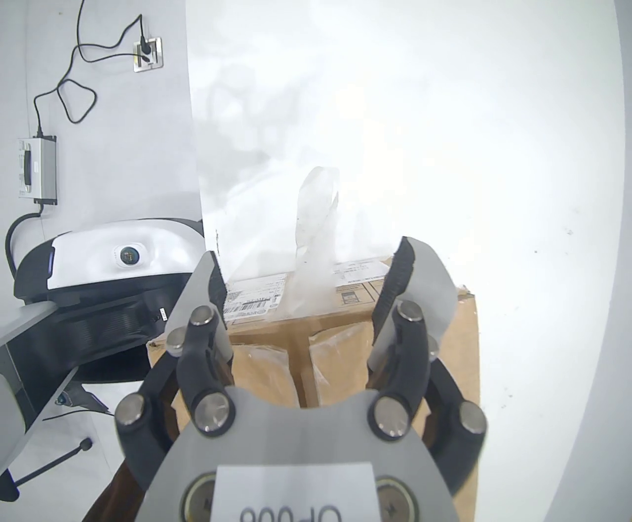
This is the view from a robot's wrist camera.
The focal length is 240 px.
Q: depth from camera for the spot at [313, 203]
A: The spot at [313, 203] sits about 0.304 m away.
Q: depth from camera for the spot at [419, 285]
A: The spot at [419, 285] sits about 0.088 m away.
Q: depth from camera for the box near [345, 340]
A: The box near [345, 340] sits about 0.150 m away.
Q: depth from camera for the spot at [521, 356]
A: The spot at [521, 356] sits about 0.319 m away.
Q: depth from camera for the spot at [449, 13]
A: The spot at [449, 13] sits about 0.254 m away.
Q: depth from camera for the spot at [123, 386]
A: The spot at [123, 386] sits about 0.721 m away.
